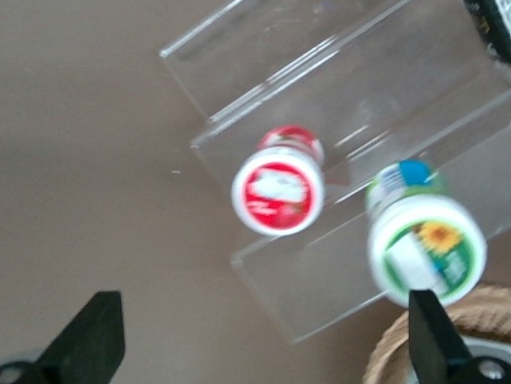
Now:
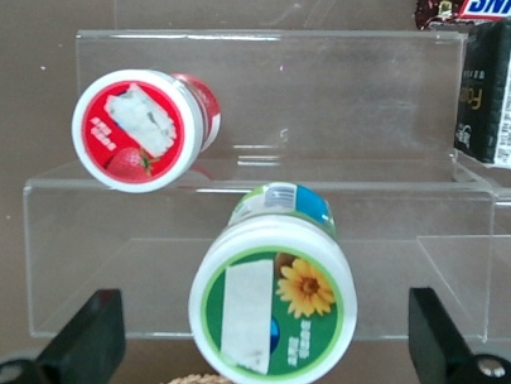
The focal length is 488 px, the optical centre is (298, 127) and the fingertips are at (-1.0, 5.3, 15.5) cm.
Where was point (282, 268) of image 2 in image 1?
[418, 233]
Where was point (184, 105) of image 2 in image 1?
[296, 160]
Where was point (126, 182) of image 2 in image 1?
[294, 226]
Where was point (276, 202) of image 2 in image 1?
[392, 186]
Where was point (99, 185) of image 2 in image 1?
[277, 237]
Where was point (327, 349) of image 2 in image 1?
[473, 260]
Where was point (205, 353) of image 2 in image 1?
[399, 300]
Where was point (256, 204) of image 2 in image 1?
[380, 193]
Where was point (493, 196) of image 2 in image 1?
out of view
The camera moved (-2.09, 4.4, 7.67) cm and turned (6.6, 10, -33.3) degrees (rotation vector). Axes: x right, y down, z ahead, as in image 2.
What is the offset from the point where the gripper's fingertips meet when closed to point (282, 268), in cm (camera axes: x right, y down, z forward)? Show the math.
In image 1: (418, 233)
Lens distortion: small
Corrected for the turn = (418, 233) rotated by (-6.6, -10, 33.3) degrees = (243, 315)
Disparity in y = 315 - 268 = 47 px
Pixels from centre = 315 - 127 = 188 px
Depth = (focal length * move down - pixels from centre * move ahead) / disparity = (488 * 4.4 - 188 * 7.67) / 47 = (2147.2 - 1441.96) / 47 = 705.24 / 47 = 15.0 cm
Right of the camera = (x - centre x) * depth / focal length = (282 - 298) * 15.0 / 488 = -0.5 cm
Down from the camera = (y - centre y) * depth / focal length = (268 - 127) * 15.0 / 488 = 4.3 cm
Offset = (right, down, depth) - fingertips = (-0.5, 4.3, 15.0) - (-1.0, 5.3, 15.5) = (0.5, -1.0, -0.5) cm
Between the fingers? yes
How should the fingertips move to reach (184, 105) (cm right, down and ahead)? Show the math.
In image 1: (296, 160)
Lens distortion: small
Corrected for the turn = (296, 160) rotated by (-6.6, -10, 33.3) degrees = (179, 184)
Disparity in y = 184 - 105 = 79 px
Pixels from centre = 184 - 127 = 57 px
Depth = (focal length * move down - pixels from centre * move ahead) / disparity = (488 * 4.4 - 57 * 7.67) / 79 = (2147.2 - 437.19) / 79 = 1710.01 / 79 = 21.6 cm
Right of the camera = (x - centre x) * depth / focal length = (184 - 298) * 21.6 / 488 = -5.0 cm
Down from the camera = (y - centre y) * depth / focal length = (105 - 127) * 21.6 / 488 = -1.0 cm
Offset = (right, down, depth) - fingertips = (-5.0, -1.0, 21.6) - (-1.0, 5.3, 15.5) = (-4.0, -6.3, 6.1) cm
Between the fingers? no
